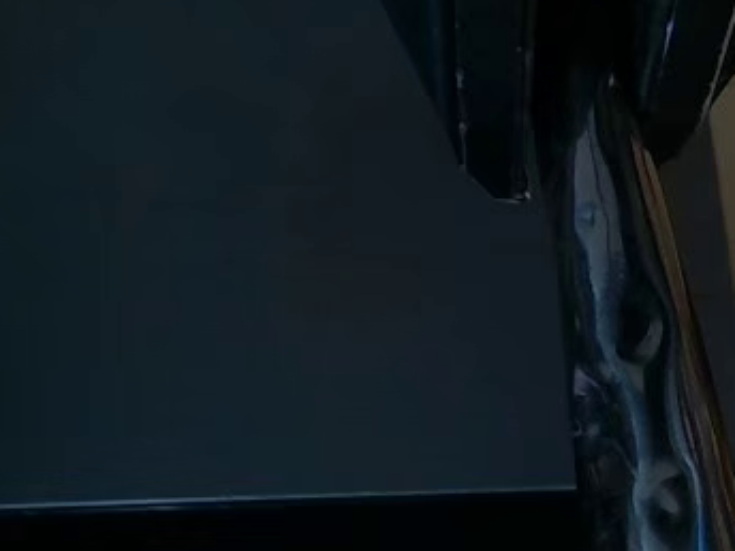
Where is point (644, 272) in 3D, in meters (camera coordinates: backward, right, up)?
(-0.078, 0.026, 0.000)

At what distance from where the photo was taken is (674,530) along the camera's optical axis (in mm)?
76

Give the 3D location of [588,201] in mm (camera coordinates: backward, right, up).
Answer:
(-80, 21, 7)

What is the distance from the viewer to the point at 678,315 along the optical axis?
0.258ft

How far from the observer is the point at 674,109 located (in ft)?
0.274

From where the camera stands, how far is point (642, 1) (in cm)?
7.8

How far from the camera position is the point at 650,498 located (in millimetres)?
78

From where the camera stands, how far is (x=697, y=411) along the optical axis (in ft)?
0.257

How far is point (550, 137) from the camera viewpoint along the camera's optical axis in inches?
3.28

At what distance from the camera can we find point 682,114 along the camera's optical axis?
84 mm

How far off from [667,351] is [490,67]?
32 mm

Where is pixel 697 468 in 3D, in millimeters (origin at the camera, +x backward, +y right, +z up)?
(-77, 31, -18)

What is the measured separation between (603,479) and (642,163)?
3.1 cm

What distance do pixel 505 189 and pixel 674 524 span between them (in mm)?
39

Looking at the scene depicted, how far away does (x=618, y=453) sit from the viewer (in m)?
0.079
